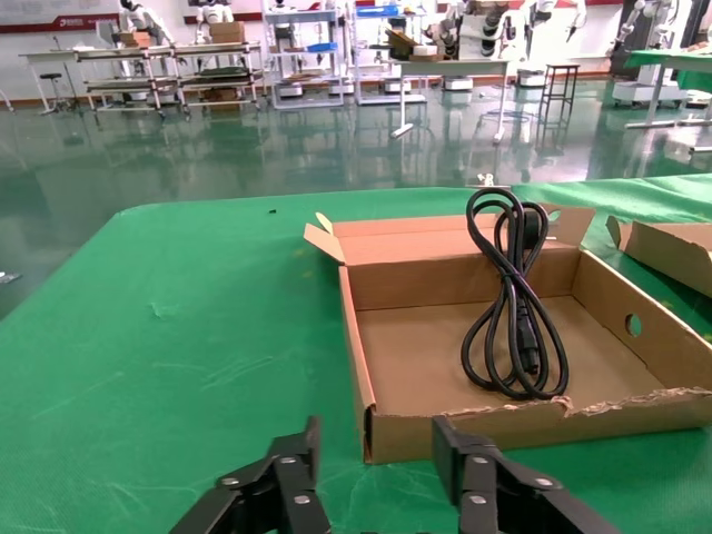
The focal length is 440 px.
Checking: how far is the spot at pixel x=58, y=104 from my camera right now? No need to be exact. Write numbers in words.
sixteen feet
Which is at a greater distance from the camera, the spot at pixel x=626, y=170 or the wider box located at x=666, y=250?
the spot at pixel x=626, y=170
What is the distance between the spot at pixel x=117, y=284 and the wider box located at x=666, y=250, measured point to point? No need to be exact. Write numbers in words.
two feet
the spot at pixel x=117, y=284 vs the spot at pixel x=639, y=158, which is further away
the spot at pixel x=639, y=158
Which one is closer up, the spot at pixel x=429, y=145 or the spot at pixel x=535, y=344?
the spot at pixel x=535, y=344
How far are the spot at pixel x=336, y=161 and the spot at pixel x=626, y=170 from each other? No need to be exact. Write numbers in words.
six feet
